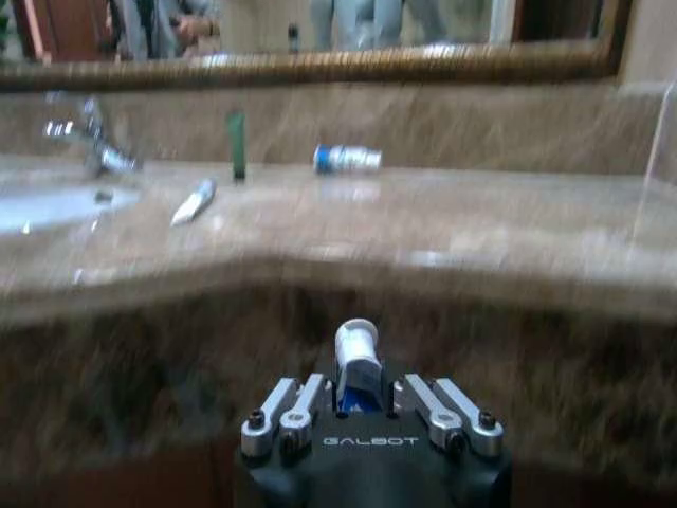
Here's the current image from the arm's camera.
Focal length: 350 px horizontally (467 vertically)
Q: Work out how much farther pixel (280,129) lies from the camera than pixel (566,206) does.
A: 27.2 cm.
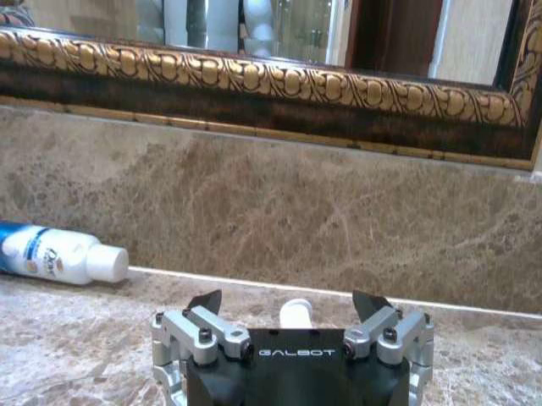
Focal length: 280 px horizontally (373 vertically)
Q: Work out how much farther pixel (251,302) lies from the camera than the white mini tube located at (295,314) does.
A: 6.1 cm.
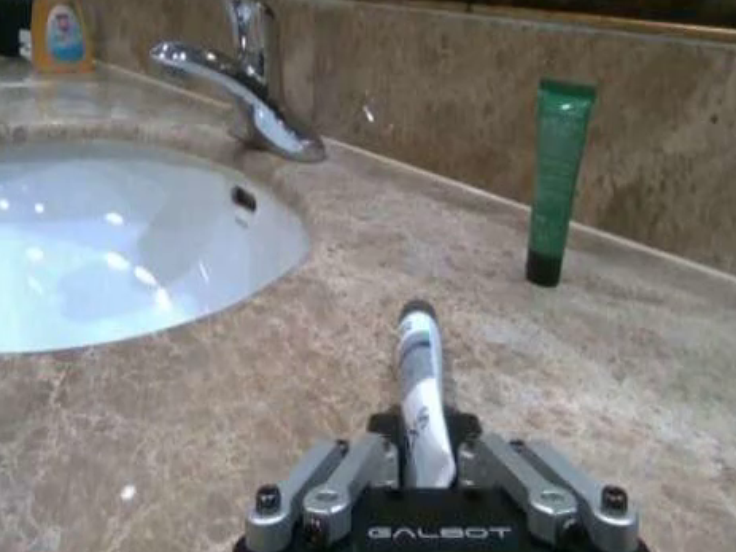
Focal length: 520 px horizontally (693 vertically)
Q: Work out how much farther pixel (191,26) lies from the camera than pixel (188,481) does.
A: 58.7 cm.
